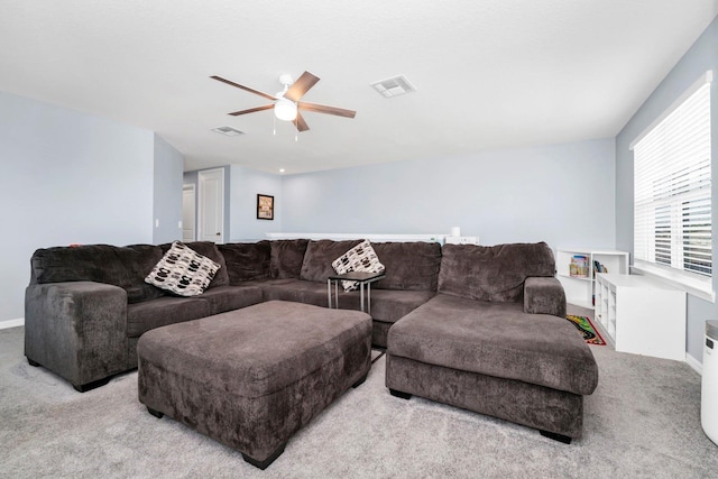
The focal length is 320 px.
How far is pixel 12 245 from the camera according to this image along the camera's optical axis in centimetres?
330

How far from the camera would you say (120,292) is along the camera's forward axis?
2.11 m

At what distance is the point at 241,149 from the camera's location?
17.6 feet

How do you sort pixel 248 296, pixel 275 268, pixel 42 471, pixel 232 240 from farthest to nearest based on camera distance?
1. pixel 232 240
2. pixel 275 268
3. pixel 248 296
4. pixel 42 471

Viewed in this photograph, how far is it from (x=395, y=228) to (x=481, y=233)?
161cm

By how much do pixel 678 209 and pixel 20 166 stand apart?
637 centimetres

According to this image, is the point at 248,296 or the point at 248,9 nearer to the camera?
the point at 248,9

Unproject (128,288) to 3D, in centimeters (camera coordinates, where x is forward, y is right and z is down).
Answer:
(252, -184, 39)

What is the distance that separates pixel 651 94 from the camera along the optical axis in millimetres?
3164

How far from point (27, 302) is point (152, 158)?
2724mm

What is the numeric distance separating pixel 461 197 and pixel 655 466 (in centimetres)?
468

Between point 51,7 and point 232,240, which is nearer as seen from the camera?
point 51,7

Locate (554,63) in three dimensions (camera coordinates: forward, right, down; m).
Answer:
(2.61, 1.62, -1.46)

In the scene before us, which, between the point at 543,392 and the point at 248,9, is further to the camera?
the point at 248,9

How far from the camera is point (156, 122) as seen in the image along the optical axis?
159 inches

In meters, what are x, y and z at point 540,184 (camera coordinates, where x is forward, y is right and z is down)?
(5.04, 2.89, -0.88)

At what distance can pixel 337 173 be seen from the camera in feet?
22.6

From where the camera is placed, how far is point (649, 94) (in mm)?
3182

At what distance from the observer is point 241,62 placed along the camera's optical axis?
258 centimetres

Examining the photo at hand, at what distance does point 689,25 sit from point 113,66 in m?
4.34

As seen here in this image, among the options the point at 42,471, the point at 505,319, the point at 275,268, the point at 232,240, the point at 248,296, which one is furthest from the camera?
the point at 232,240

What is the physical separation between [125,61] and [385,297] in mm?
2895

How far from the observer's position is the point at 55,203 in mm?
3568
